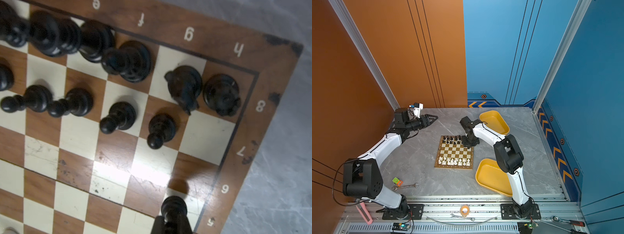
Question: Checking: how far is the black pawn at x=173, y=206 from my camera right now?
1) 20.3cm
2) 10.9cm
3) 37.9cm
Answer: 2)

Question: Between the surface at x=297, y=32 and the surface at x=38, y=101, what's closest to the camera?
1) the surface at x=38, y=101
2) the surface at x=297, y=32
Answer: 2)

Question: How far does the camera sit from the surface at x=23, y=107?
1) 36.0cm
2) 19.7cm
3) 10.8cm
4) 65.9cm
Answer: 3)

Question: I'd like to know the distance between the black pawn at x=173, y=206 and the surface at x=200, y=208.
Answer: 2.0cm

Question: How much larger is the depth of the surface at x=200, y=208 than that of the surface at x=261, y=0?
Answer: 2.2cm

Question: Where along the depth axis is the surface at x=138, y=102, counting from the camera?
1) 44.5cm
2) 10.8cm
3) 21.9cm
Answer: 2)

Question: How far does the surface at x=216, y=14 lie from the point of view of this shot?
1) 19.8cm
2) 10.0cm
Answer: 2)

